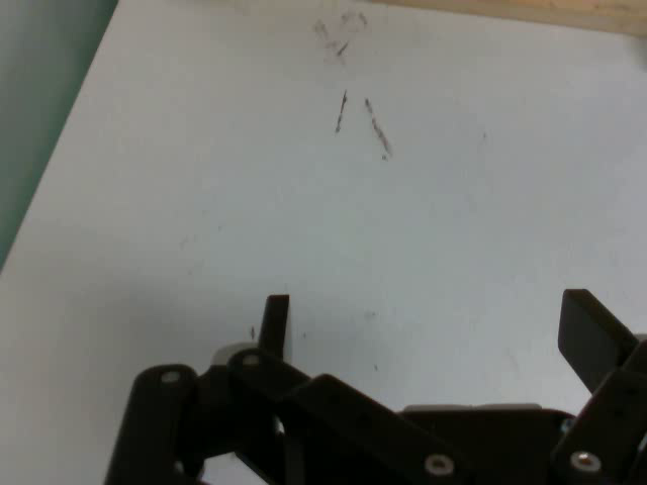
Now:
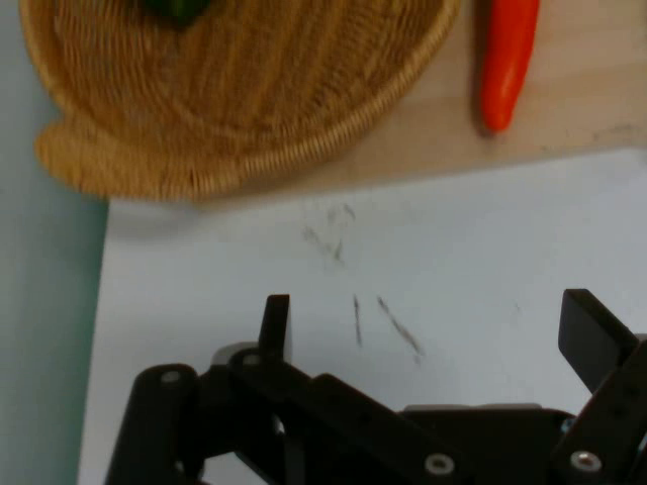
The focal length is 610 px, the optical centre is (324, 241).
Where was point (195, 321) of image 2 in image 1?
[193, 77]
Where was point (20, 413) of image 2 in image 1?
[6, 115]
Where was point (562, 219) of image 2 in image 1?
[548, 70]
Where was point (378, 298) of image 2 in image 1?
[365, 98]
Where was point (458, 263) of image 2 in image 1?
[447, 85]
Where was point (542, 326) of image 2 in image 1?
[504, 153]
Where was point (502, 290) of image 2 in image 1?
[479, 116]
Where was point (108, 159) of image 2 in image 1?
out of view
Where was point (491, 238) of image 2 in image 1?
[482, 72]
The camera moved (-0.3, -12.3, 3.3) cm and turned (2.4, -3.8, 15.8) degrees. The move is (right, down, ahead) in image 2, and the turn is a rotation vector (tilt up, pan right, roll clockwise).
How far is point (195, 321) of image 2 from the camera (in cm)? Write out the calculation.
Match in image 1: (193, 77)
Lens distortion: small
With the camera's turn undone = (193, 77) rotated by (-2.4, 3.8, -15.8) degrees = (200, 141)
Disparity in y = 141 - 321 = -180 px
Pixels from centre = 141 - 241 = -100 px
Depth = (focal length * move down - pixels from centre * move ahead) / disparity = (610 * (-12.3) - (-100) * 3.3) / (-180) = (-7503 - (-330)) / (-180) = -7173 / (-180) = 39.9 cm
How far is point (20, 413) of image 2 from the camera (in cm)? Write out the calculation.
Match in image 1: (6, 115)
Lens distortion: small
With the camera's turn undone = (6, 115) rotated by (-2.4, 3.8, -15.8) degrees = (39, 227)
Disparity in y = 227 - 413 = -186 px
Pixels from centre = 227 - 241 = -14 px
Depth = (focal length * move down - pixels from centre * move ahead) / disparity = (610 * (-12.3) - (-14) * 3.3) / (-186) = (-7503 - (-46.2)) / (-186) = -7456.8 / (-186) = 40.1 cm
